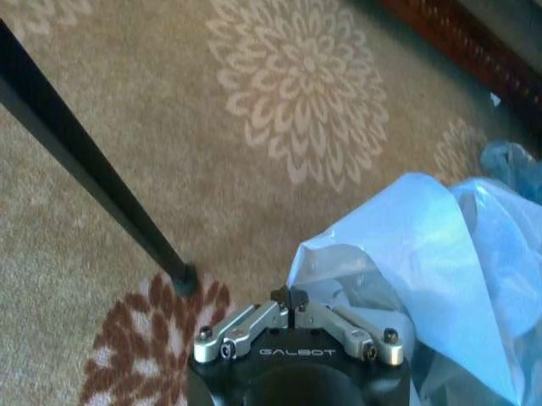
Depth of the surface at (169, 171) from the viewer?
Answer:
42.0 cm
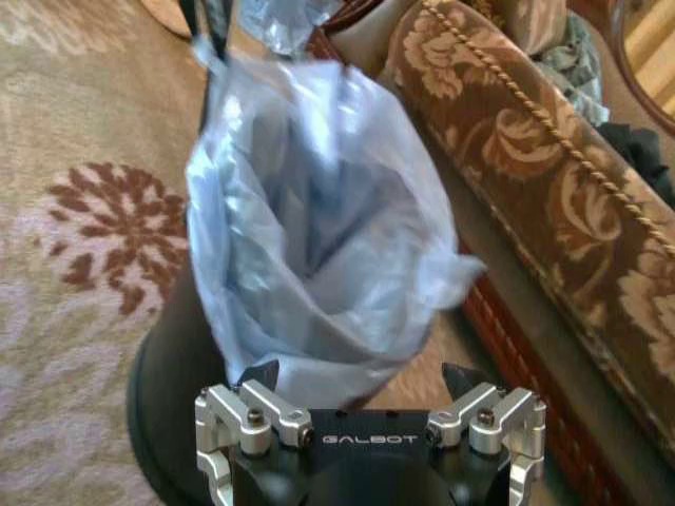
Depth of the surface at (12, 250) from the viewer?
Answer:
36.9 cm
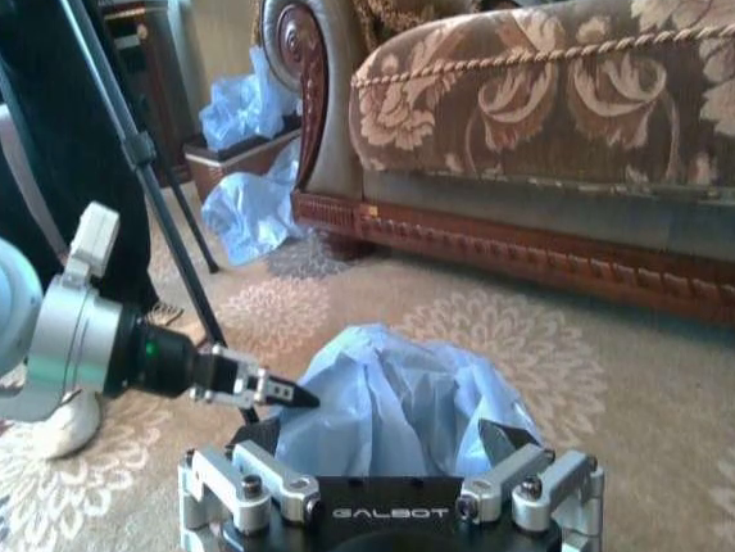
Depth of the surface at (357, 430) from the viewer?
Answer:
39.2 cm
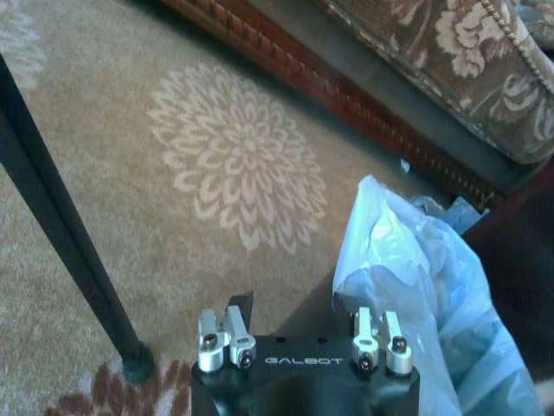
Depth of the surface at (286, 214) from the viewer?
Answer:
62.3 cm
